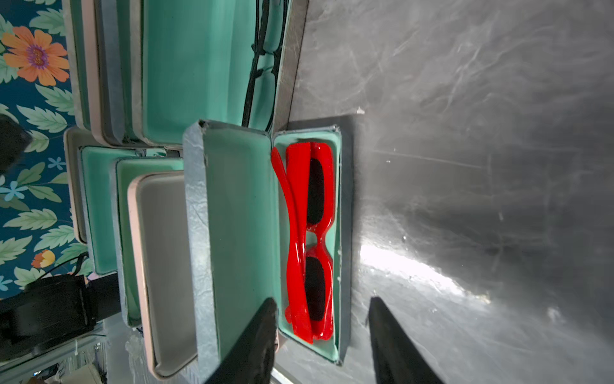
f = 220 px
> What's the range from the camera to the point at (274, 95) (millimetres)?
175 millimetres.
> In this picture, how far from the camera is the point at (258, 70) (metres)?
0.173 metres.
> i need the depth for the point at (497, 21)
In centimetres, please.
10.6 centimetres.
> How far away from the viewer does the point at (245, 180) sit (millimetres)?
146 millimetres.
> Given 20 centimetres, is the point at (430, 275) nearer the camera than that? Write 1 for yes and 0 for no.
1
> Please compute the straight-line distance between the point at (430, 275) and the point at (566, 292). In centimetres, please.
5.6 centimetres.
